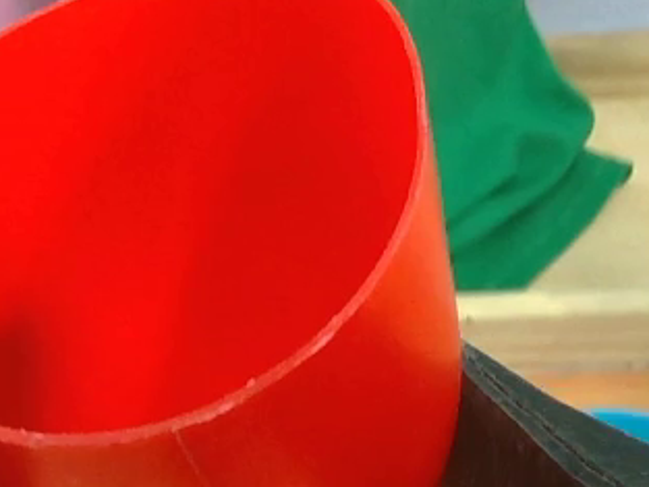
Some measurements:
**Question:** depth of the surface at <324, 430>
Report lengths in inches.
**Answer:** 3.4 inches.

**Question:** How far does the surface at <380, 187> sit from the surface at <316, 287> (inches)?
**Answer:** 1.3 inches.

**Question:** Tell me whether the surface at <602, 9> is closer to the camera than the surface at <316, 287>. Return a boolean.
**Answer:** False

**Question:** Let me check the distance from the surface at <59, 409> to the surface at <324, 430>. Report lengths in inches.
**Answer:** 3.0 inches.

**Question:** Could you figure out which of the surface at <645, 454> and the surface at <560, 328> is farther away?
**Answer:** The surface at <560, 328>.

